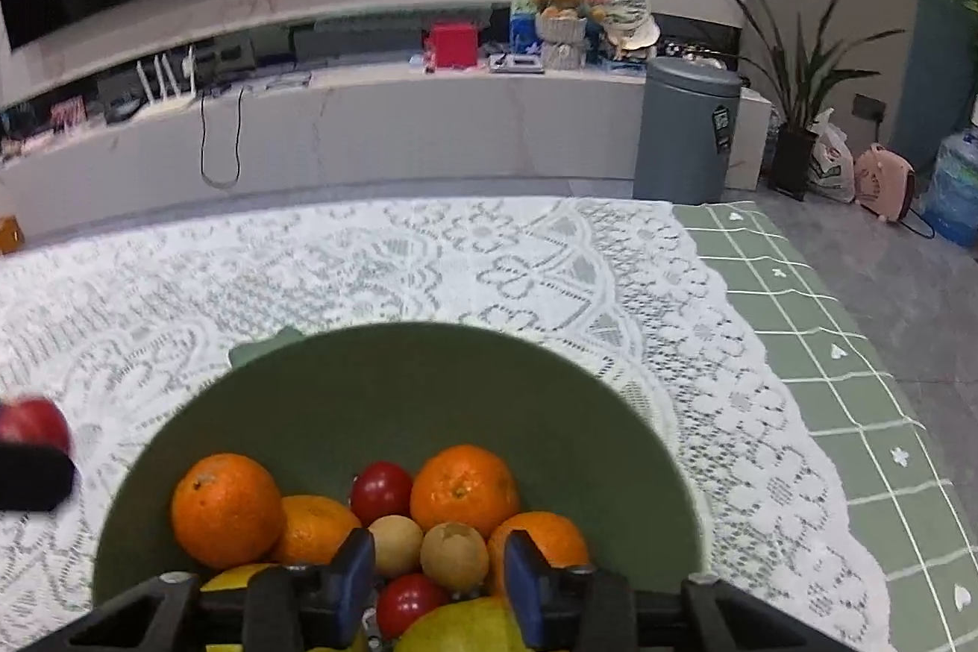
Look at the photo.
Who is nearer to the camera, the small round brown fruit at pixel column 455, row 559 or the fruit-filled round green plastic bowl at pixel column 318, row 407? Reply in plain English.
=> The small round brown fruit is nearer.
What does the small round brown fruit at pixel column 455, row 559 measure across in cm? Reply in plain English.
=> I'd estimate 2.7 cm.
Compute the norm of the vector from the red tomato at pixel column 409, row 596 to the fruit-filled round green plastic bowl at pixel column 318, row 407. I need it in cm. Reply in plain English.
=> Around 9.0 cm.
